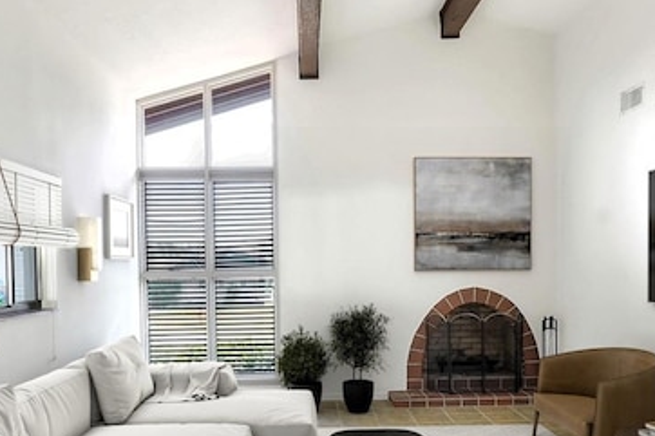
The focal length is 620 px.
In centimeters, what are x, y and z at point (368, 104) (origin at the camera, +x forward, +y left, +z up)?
(626, -40, 110)

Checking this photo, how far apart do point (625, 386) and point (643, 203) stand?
1.56 metres

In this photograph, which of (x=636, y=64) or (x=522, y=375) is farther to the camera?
(x=522, y=375)

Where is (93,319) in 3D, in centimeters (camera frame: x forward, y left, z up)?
(481, 183, -80)

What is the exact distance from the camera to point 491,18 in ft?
20.7

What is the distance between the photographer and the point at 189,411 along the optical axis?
376cm

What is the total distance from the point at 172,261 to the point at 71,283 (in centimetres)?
191

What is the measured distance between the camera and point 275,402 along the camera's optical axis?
3.94 meters

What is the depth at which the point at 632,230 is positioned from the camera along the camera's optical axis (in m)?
4.83

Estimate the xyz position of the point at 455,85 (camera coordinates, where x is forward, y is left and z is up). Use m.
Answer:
(6.31, -1.25, 1.28)

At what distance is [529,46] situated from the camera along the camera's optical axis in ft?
21.0

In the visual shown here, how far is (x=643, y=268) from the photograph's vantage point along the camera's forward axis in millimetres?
4658

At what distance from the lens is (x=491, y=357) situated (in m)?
6.14

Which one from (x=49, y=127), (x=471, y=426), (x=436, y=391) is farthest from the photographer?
(x=436, y=391)

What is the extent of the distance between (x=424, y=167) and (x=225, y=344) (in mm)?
2666

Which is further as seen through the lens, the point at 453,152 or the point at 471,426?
the point at 453,152

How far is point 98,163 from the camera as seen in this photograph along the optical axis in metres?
5.15

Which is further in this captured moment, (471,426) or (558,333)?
(558,333)

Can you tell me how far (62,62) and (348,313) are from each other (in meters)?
3.23

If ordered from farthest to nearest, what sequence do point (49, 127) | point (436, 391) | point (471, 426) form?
point (436, 391) → point (471, 426) → point (49, 127)

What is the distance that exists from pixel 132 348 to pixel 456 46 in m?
4.23

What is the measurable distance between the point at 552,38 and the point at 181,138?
3.83 metres

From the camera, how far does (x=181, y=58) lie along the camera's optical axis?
5.61 metres
